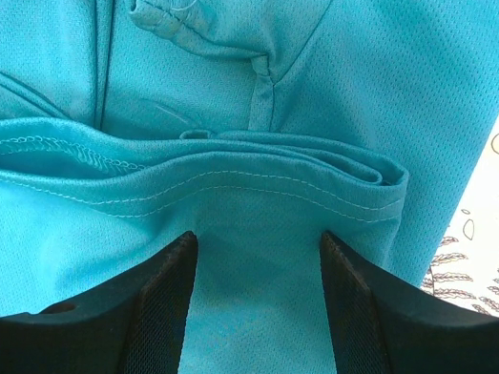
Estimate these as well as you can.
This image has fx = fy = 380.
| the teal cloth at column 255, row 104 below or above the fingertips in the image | above |
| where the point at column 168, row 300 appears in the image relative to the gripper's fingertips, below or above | below |
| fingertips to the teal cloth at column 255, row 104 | 5.3 centimeters |
